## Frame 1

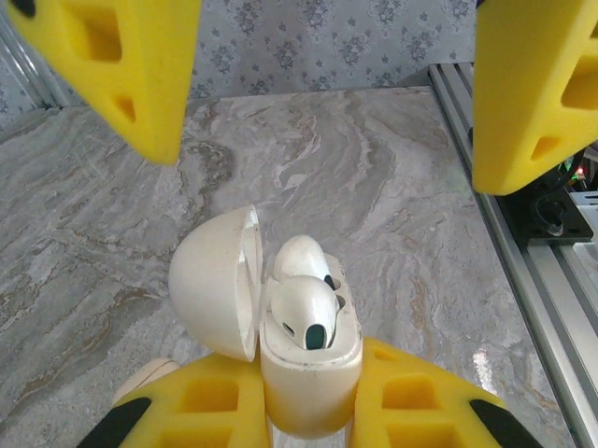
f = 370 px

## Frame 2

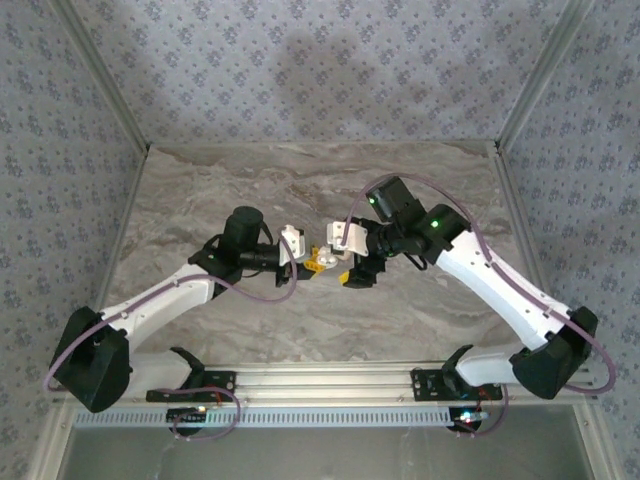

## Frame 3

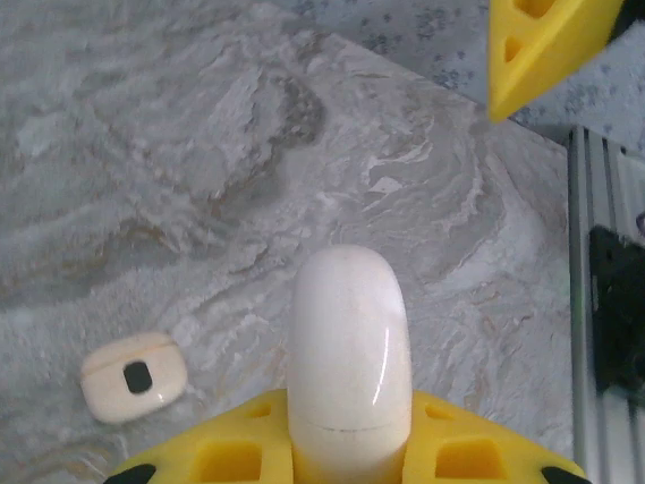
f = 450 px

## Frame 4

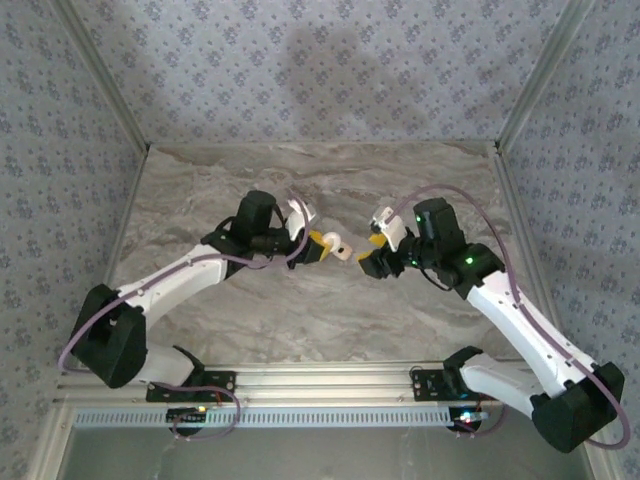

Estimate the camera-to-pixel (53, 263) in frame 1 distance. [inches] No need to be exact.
15
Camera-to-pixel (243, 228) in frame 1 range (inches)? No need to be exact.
3
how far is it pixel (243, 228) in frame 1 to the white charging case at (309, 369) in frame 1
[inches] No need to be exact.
1
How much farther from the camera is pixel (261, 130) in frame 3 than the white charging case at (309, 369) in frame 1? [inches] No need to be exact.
14
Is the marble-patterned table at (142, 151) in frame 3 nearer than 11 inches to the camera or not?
no
